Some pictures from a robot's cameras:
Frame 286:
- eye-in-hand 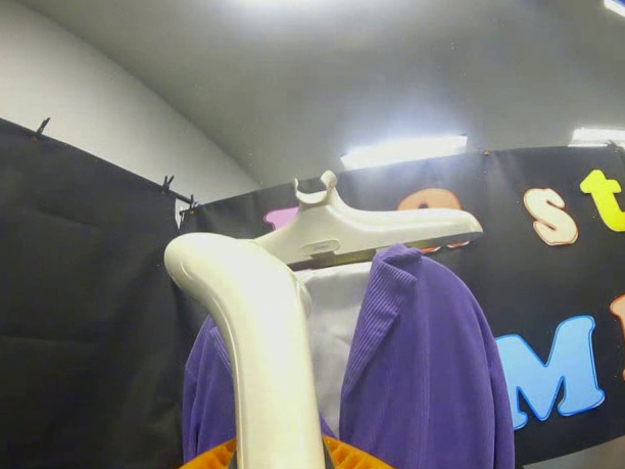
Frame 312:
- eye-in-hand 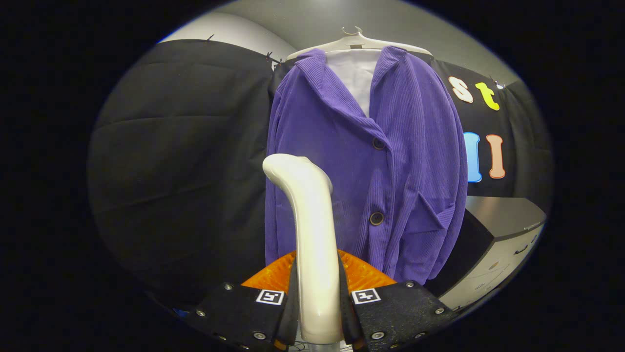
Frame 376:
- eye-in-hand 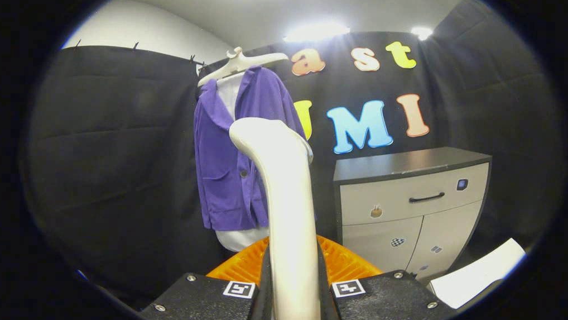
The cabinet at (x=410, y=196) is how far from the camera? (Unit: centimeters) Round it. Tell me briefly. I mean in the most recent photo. Somewhere near 40 centimeters.
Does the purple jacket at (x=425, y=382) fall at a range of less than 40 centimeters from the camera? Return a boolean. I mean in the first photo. True
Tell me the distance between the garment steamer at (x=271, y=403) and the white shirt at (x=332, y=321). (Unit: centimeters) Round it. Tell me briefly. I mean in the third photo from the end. ~25 centimeters
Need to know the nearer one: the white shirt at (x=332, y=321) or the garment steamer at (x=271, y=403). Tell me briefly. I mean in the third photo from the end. The garment steamer, I think.
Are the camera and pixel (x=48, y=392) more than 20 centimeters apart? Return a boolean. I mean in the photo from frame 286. True
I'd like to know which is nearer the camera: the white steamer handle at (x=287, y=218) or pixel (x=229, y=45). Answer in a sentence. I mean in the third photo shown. The white steamer handle at (x=287, y=218) is the nearer one.
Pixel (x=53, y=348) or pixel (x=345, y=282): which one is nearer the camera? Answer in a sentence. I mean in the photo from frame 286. Pixel (x=345, y=282) is the nearer one.
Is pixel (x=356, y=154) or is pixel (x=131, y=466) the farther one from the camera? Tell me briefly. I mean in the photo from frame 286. Pixel (x=356, y=154), by depth.
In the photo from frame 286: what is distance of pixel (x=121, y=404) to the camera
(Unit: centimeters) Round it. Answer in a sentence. That's 68 centimeters.
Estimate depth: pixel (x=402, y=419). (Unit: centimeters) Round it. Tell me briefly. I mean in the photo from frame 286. Roughly 25 centimeters from the viewpoint.
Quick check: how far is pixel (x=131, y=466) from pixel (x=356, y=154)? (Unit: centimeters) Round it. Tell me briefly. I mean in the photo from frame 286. Roughly 302 centimeters.
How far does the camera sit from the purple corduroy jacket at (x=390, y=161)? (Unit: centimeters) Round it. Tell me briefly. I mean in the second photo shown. 20 centimeters from the camera.
